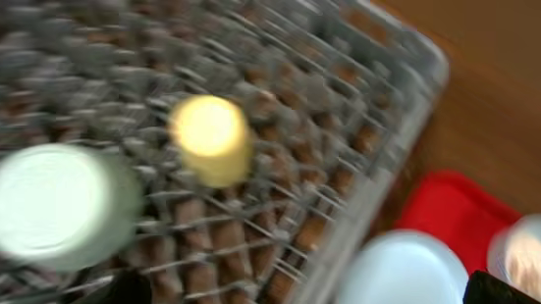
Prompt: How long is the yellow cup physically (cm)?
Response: approx. 10.0 cm

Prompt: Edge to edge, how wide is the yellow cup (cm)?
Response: approx. 6.7 cm

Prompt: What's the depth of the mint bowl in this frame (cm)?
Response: approx. 25.1 cm

